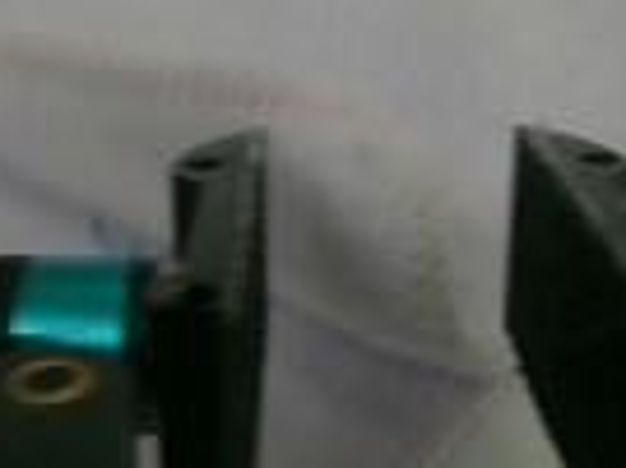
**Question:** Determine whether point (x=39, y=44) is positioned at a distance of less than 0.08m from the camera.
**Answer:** no

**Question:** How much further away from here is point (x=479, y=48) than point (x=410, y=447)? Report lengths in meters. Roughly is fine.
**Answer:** 0.04m.

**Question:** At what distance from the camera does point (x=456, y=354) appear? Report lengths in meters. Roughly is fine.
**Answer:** Depth: 0.11m.

